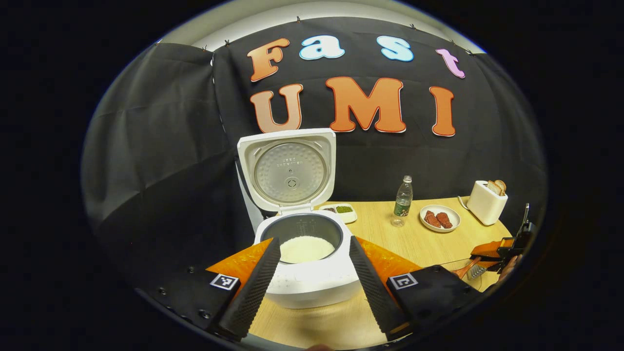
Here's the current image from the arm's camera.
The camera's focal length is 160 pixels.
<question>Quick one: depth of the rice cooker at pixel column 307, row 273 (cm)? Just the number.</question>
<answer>22.1</answer>
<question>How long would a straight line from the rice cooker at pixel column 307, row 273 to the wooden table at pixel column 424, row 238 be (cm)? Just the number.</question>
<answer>46.3</answer>
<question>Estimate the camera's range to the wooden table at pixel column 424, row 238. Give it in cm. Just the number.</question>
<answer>41.6</answer>
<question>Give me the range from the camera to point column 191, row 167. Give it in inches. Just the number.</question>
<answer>23.7</answer>
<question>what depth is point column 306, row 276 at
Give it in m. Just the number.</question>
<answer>0.214</answer>
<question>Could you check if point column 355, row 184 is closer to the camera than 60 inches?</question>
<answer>yes</answer>
